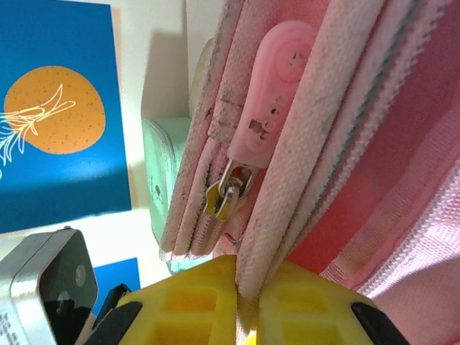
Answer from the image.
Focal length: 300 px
> Do you know how far the fingertips are from the backpack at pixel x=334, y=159?
[A] 5 centimeters
[B] 3 centimeters
[C] 2 centimeters
A
